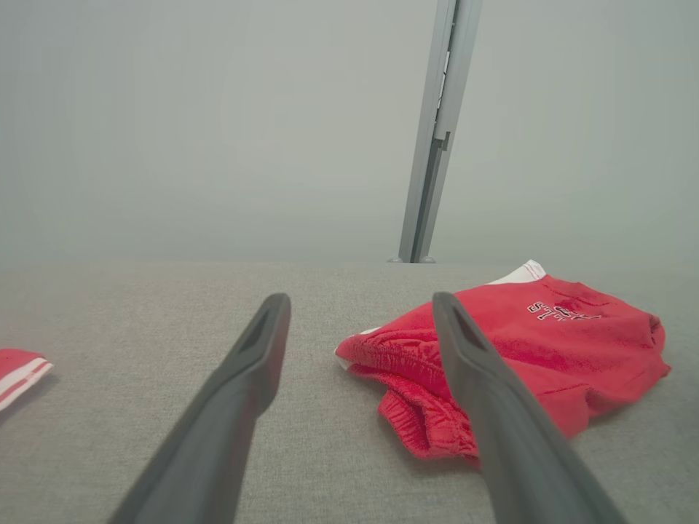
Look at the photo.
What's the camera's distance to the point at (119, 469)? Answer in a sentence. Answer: Relative to the camera, the point at (119, 469) sits at a depth of 186mm.
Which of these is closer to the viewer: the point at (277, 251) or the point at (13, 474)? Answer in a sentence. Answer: Of the point at (277, 251) and the point at (13, 474), the shallower in depth is the point at (13, 474).
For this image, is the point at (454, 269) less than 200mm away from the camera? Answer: no
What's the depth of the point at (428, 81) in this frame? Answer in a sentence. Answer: The estimated depth of the point at (428, 81) from the camera is 623mm.
